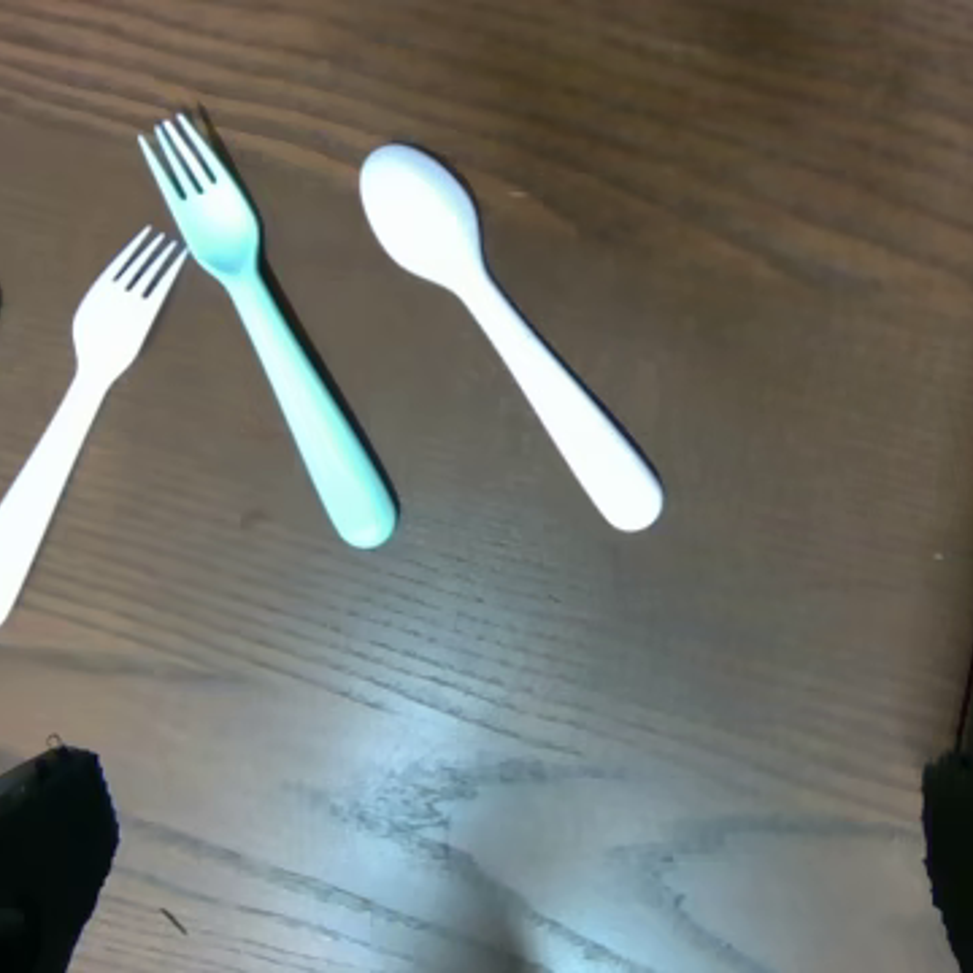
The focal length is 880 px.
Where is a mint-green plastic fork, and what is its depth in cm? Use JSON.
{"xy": [195, 185], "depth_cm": 30.5}
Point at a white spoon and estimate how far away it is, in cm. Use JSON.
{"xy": [420, 204], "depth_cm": 30.2}
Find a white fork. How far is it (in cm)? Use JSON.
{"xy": [125, 298], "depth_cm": 30.9}
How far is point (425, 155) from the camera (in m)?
0.305
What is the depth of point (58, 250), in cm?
31.3
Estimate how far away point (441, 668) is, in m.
0.318
